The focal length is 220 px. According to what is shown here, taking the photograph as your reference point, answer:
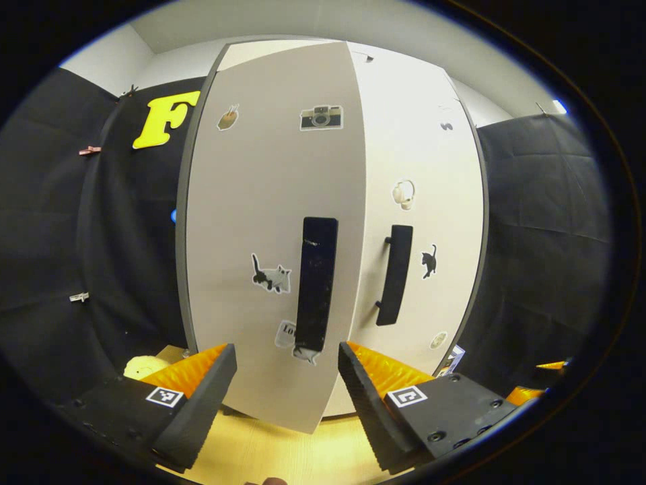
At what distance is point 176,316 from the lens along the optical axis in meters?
0.61

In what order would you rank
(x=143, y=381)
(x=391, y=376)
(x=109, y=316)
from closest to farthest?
1. (x=143, y=381)
2. (x=391, y=376)
3. (x=109, y=316)

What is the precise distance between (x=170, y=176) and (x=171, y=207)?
0.418 ft

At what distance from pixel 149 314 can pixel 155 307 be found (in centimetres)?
6.0

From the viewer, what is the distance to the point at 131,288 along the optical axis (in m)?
0.57

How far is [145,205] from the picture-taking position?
1.848ft

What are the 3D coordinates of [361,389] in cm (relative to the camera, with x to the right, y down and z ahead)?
(2.4, 8.4, 8.5)

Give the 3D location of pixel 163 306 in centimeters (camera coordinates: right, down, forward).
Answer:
(-57.6, 27.3, 59.7)

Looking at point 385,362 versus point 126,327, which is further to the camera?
point 126,327

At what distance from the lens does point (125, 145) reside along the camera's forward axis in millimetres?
515

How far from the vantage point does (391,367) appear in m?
0.10

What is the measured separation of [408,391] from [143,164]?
3.109ft

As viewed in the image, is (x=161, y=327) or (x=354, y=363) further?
(x=161, y=327)

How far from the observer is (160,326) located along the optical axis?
1.959 ft

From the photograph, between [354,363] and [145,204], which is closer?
[354,363]

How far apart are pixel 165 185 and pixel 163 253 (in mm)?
275

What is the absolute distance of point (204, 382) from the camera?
75 mm

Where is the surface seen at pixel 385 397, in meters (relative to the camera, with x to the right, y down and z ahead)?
(0.032, 0.076, 0.069)

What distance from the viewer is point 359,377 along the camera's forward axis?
0.09m

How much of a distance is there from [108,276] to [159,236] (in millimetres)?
338

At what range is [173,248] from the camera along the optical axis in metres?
0.59

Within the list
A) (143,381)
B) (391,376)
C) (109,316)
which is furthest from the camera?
(109,316)

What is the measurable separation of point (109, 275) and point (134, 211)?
1.074 ft
